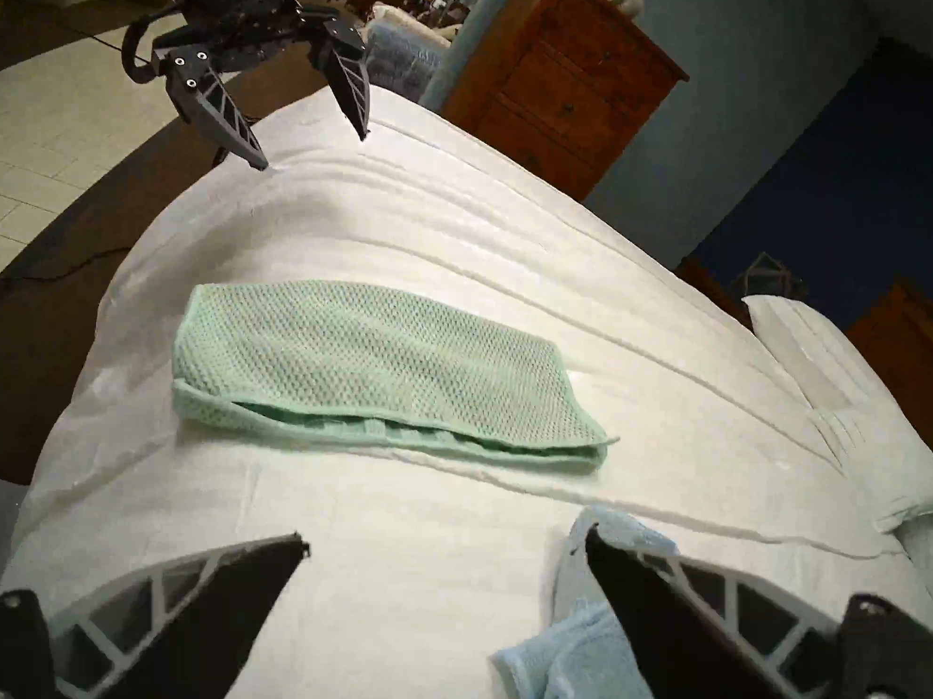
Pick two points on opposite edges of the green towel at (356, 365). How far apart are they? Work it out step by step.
True size ≈ 27.1 cm
Opposite edges: (174, 348), (570, 385)
Size in the image = √((570 - 174)² + (385 - 348)²) = 398 px
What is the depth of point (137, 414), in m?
0.268
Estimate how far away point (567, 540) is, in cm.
24.5
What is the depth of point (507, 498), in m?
0.248
